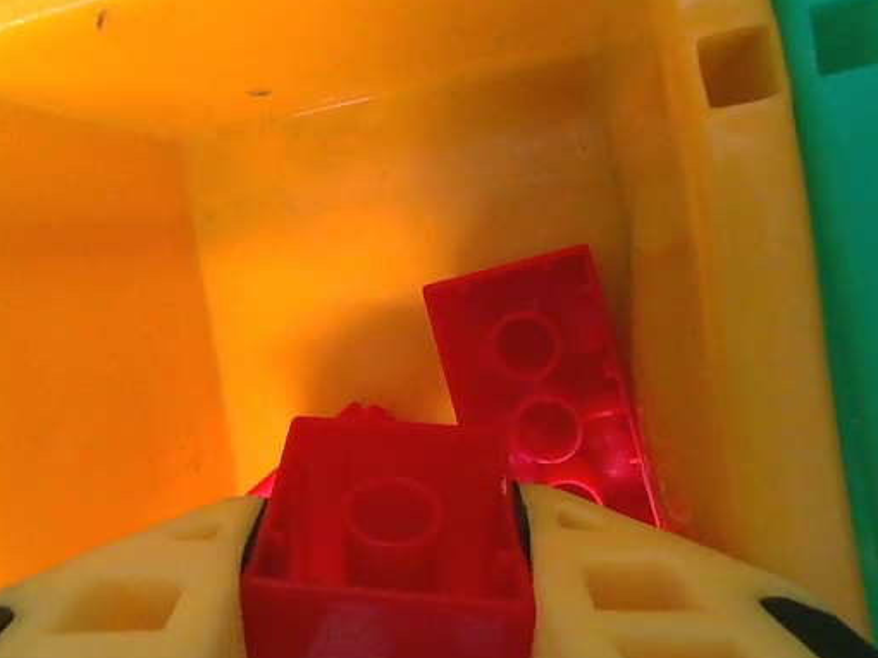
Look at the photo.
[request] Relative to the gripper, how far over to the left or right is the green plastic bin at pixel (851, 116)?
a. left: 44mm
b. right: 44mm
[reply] b
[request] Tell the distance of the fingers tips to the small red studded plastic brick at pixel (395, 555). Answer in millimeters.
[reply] 16mm.
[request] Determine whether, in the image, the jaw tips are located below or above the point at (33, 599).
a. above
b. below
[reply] a
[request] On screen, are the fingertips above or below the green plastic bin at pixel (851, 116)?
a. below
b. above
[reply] a
